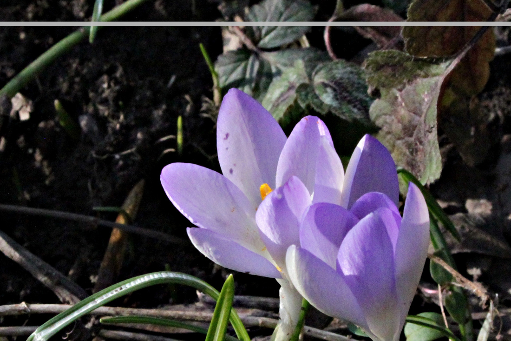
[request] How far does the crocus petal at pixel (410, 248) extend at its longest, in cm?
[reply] 3.1 cm.
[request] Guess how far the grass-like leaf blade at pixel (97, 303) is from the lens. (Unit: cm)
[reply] 27.8 cm.
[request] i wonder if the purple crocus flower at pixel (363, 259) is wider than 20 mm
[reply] Yep.
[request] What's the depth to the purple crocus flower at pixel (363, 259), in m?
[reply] 0.233 m.
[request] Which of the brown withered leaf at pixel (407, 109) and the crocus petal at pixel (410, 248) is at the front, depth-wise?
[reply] The crocus petal.
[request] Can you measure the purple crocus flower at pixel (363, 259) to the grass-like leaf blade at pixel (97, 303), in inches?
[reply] 3.2 in.
